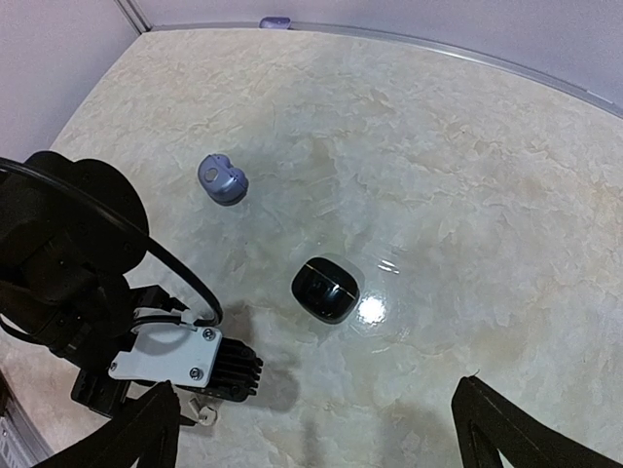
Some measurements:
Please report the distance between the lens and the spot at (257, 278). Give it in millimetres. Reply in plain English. Maybe 311 mm.
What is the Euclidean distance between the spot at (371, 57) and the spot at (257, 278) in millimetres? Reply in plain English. ~318 mm
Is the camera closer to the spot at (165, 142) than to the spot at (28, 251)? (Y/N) N
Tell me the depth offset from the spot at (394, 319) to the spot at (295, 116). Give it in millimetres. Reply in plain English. The spot at (295, 116) is 109 mm farther back.
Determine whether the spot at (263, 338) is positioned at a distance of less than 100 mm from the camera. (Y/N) N
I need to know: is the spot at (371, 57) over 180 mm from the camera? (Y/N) Y
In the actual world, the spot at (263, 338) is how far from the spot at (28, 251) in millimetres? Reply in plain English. Close to 214 mm.
